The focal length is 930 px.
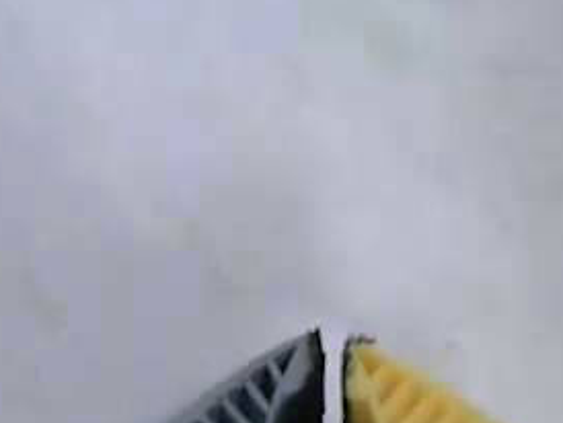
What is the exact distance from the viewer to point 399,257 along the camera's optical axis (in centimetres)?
15.3

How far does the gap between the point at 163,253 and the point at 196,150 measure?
0.018m

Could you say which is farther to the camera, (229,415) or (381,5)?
(381,5)

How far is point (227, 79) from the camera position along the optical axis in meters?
0.160

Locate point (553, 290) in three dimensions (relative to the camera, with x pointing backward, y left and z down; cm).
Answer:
(-14.8, -4.5, 1.3)

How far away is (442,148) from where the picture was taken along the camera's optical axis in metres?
0.153

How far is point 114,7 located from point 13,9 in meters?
0.017

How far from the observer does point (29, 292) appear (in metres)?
0.163

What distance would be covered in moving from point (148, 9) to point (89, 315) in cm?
5.3

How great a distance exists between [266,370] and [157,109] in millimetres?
57

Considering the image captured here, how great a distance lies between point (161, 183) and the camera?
0.526 ft

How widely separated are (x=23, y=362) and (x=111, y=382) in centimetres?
1.5

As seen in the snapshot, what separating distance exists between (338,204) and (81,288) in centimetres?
4.6

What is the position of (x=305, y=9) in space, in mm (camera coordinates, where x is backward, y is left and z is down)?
(-158, -4, -34)

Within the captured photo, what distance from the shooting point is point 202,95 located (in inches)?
6.30

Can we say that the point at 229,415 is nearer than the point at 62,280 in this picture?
Yes

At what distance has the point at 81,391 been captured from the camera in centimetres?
16.1

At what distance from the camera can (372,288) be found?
6.04 inches

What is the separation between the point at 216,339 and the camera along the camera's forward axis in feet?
0.516

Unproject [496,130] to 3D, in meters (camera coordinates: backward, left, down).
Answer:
(-0.151, -0.036, -0.014)
